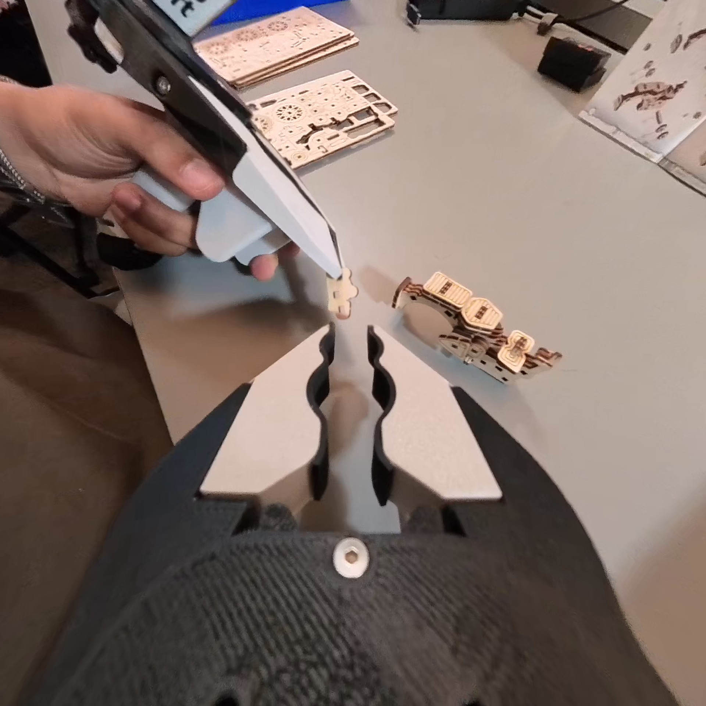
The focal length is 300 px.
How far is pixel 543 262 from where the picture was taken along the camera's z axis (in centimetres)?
21.5

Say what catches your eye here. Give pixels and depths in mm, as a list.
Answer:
- half-built wooden model [473, 326]: 149 mm
- instruction sheet [657, 80]: 247 mm
- black box [573, 63]: 301 mm

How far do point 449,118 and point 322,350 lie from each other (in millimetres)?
305

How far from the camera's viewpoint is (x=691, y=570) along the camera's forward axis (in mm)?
138

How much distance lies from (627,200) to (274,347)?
1.000ft

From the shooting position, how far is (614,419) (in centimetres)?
16.7

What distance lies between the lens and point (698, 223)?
23.1cm

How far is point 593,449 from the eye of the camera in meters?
0.160

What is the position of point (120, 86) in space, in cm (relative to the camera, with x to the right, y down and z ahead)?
(-23.9, -27.4, 30.5)

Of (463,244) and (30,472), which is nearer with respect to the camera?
(30,472)

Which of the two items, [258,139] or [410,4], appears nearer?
[258,139]

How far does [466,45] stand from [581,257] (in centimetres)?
32.5

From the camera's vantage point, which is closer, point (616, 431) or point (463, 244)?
point (616, 431)

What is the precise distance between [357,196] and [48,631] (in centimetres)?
29.1

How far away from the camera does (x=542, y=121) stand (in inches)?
11.31

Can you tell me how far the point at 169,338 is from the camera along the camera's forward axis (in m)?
0.187

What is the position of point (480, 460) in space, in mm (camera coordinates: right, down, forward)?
(30, 26, 71)

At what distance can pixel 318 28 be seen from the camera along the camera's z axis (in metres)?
0.345
